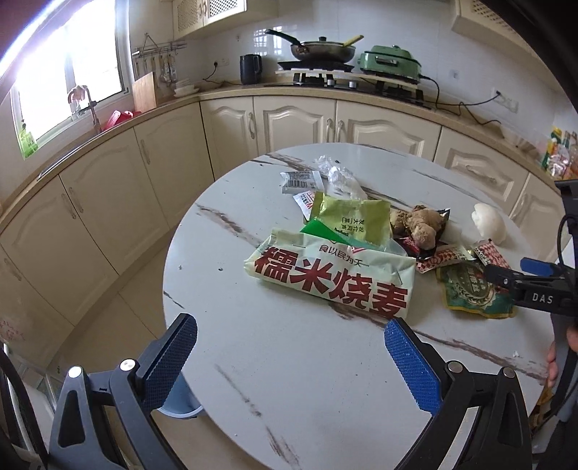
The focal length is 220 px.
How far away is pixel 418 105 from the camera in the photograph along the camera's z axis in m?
0.609

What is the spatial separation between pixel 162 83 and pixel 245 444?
6.221ft

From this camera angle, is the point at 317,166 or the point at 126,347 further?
the point at 126,347

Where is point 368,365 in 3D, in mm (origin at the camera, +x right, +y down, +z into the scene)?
(59, 86, 153)

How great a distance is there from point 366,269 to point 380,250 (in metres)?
0.026

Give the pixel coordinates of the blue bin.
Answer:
(179, 410)

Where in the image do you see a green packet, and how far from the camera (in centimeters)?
(348, 220), 22.0 centimeters

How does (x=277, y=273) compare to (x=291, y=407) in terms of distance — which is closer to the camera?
(x=291, y=407)

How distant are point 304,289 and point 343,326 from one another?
4.6cm

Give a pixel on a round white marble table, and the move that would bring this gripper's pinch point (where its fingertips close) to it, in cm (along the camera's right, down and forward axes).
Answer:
(307,361), offset (1.3, 4.7, 2.8)

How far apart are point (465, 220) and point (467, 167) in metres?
0.546

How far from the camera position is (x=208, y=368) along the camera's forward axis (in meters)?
0.154

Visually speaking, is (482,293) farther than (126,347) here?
No

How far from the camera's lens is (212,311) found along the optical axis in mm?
190

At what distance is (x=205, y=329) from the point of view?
0.581ft

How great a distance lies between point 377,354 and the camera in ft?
0.519

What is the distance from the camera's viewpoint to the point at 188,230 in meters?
0.267

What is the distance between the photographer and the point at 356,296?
0.182m

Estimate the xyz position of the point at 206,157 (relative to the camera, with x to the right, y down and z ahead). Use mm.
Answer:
(-508, -569, 1216)

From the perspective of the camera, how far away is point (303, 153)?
0.417 metres
